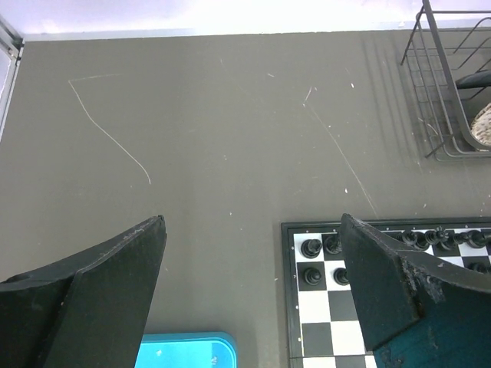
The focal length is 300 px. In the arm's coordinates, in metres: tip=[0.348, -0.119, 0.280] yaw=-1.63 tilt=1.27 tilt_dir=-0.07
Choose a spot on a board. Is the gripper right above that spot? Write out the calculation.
Board: pixel (324, 333)
Going straight down, the gripper lands at: (247, 276)
Error right in the image ≈ 0.092 m
Error up in the image ≈ -0.066 m
Image right, in the arm's axes = (cos(yaw), sin(yaw)) = (cos(-1.63), sin(-1.63)) = (-0.059, -0.998)
Image up, in the arm's axes = (-sin(yaw), cos(yaw)) = (0.998, -0.059)
Move = error right * image right + error up * image up = 0.092 * (-0.059, -0.998) + (-0.066) * (0.998, -0.059) = (-0.071, -0.088) m
Goal = tip + move = (0.348, -0.119) + (-0.071, -0.088) = (0.277, -0.207) m
Length of the move = sqrt((-0.071)^2 + (-0.088)^2) = 0.113 m
Lined up (within 0.02 m)? 0.113 >= 0.02, so no
